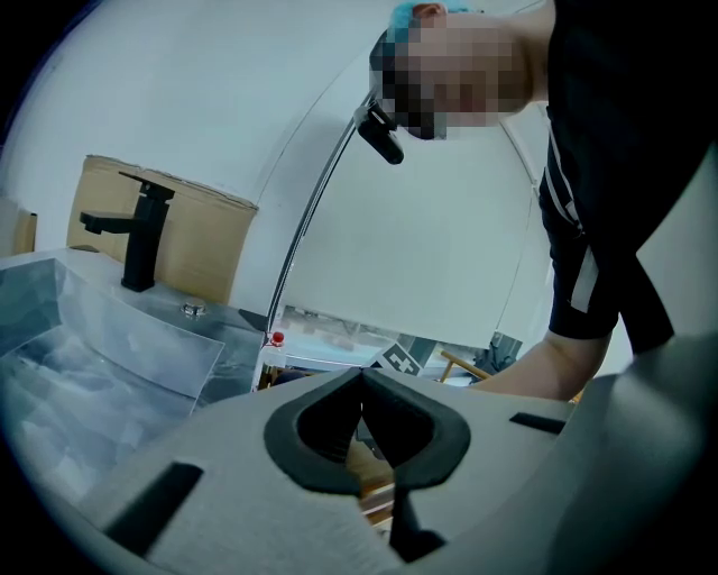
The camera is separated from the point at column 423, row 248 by 75 centimeters.
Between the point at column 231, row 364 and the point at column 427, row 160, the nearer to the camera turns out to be the point at column 231, row 364.
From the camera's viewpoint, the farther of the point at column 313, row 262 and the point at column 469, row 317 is the point at column 469, row 317.
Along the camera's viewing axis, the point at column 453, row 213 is 78 centimeters out.
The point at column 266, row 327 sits 29 centimeters from the camera.
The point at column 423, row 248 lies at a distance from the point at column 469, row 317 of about 66 centimeters.
